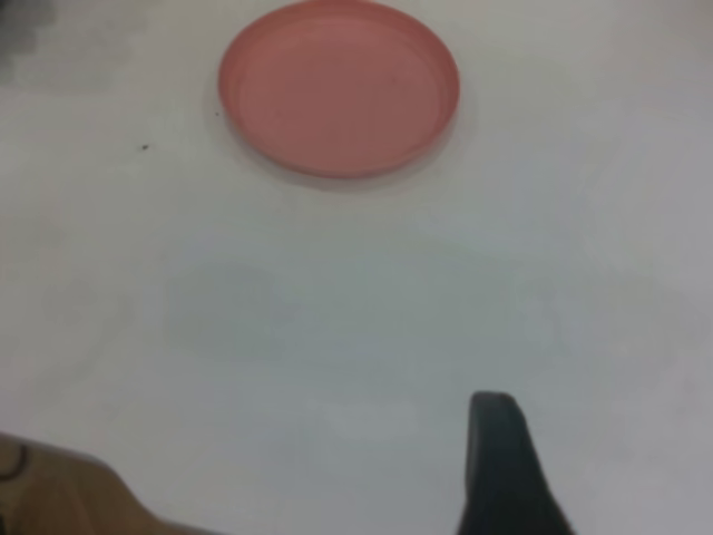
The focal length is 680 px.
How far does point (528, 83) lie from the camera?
23.96 inches

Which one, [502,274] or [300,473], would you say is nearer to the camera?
[300,473]

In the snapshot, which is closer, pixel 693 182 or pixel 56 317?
pixel 56 317

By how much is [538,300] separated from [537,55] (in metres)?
0.262

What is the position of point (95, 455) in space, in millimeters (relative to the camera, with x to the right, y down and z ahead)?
(-159, 114, 426)

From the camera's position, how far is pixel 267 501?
41.4cm

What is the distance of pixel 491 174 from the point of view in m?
0.553

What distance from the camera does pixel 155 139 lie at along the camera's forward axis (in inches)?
22.20

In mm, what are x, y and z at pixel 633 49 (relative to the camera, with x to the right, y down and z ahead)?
(262, -208, 634)

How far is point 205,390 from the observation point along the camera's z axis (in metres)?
0.451

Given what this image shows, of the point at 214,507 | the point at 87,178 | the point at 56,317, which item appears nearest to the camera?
the point at 214,507

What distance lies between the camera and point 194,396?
44.9 centimetres

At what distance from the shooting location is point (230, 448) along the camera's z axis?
43.1cm

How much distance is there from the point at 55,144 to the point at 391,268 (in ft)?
0.969

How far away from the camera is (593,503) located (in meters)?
0.418

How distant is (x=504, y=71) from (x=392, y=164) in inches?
6.29

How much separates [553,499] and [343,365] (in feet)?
0.512

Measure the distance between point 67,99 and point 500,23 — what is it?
40.0 cm

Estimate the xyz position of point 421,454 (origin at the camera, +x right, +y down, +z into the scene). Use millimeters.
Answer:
(45, 115, 431)

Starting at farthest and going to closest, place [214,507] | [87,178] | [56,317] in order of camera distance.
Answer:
[87,178] > [56,317] > [214,507]

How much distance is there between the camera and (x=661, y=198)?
21.38 inches

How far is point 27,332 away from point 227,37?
0.324 m
